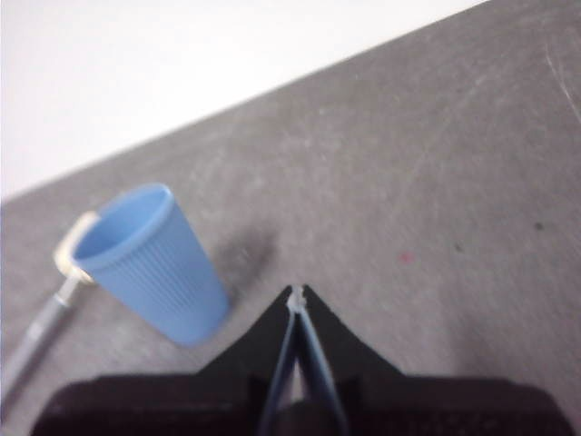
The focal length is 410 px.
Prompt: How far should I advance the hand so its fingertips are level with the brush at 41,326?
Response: Something like 23.5cm.

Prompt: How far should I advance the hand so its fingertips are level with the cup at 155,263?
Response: Something like 13.1cm.

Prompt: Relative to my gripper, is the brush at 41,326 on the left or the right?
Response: Left, judging by the image.

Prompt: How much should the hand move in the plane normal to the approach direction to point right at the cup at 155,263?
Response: It's 9.5cm left and 5.7cm down in the gripper's frame.

